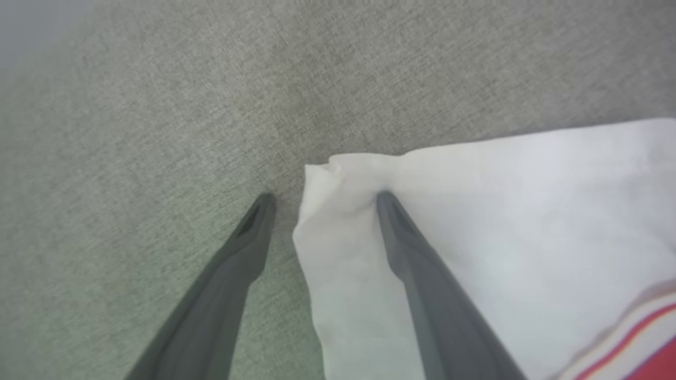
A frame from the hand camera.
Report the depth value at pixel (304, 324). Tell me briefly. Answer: Maybe 9.1 cm.
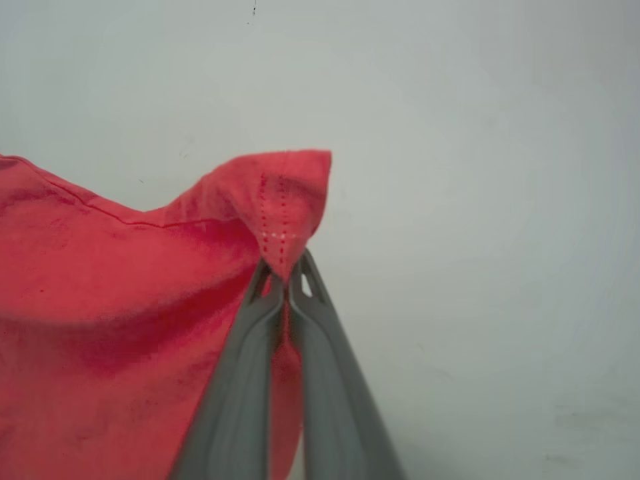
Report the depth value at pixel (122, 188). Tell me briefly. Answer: Maybe 64.8 cm.
